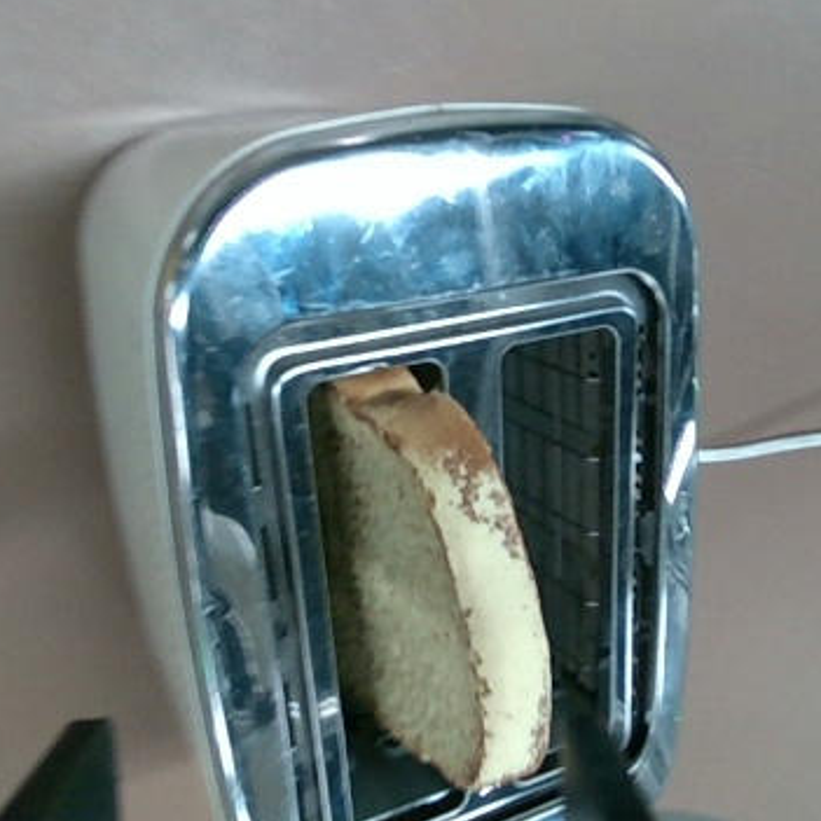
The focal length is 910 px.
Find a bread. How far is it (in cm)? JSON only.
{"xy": [429, 578], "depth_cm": 19.6}
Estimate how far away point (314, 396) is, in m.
0.218
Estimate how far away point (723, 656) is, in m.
0.570
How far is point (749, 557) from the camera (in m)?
0.554
